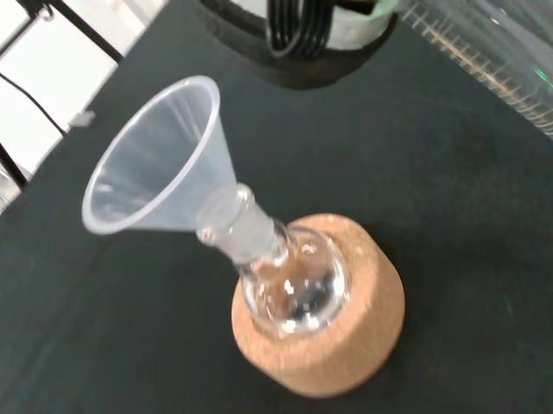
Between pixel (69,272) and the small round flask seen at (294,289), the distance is 27.2cm.
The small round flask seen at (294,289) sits 23.1cm from the camera.
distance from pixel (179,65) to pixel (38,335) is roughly 30.3cm
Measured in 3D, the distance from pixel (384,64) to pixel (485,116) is 9.8cm.
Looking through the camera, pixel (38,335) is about 40.6cm away.
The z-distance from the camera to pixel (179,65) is 55.9cm.
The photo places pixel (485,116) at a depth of 28.6cm.
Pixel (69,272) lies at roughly 43.6cm from the camera.
